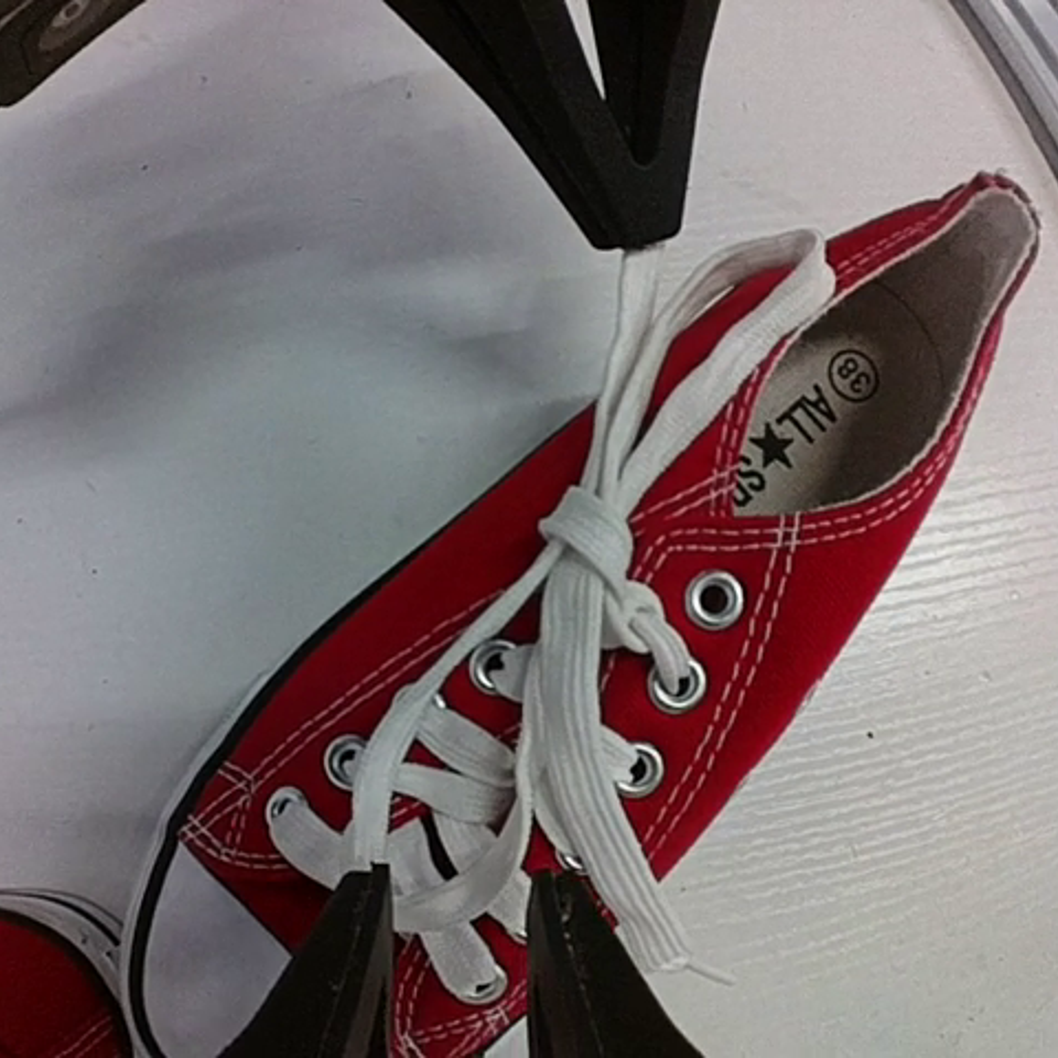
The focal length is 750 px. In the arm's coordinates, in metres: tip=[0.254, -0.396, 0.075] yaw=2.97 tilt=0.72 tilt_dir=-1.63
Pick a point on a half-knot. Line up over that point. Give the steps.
Half-knot: at (587, 530)
Spot straight below the gripper: (483, 867)
Offset right in the picture ≈ 0.017 m
Offset up in the picture ≈ 0.053 m
Picture right, in the arm's axes = (cos(yaw), sin(yaw)) = (cos(2.97), sin(2.97)) = (-0.985, 0.171)
Picture up, in the arm's axes = (-sin(yaw), cos(yaw)) = (-0.171, -0.985)
Move = offset right × picture right + offset up × picture up = 0.017 × (-0.985, 0.171) + 0.053 × (-0.171, -0.985) = (-0.026, -0.049) m
New position = tip + move = (0.254, -0.396) + (-0.026, -0.049) = (0.228, -0.445) m
Distance to move = √((-0.026)² + (-0.049)²) = 0.055 m
Already lined up (within 0.02 m)? 0.055 ≥ 0.02, so no
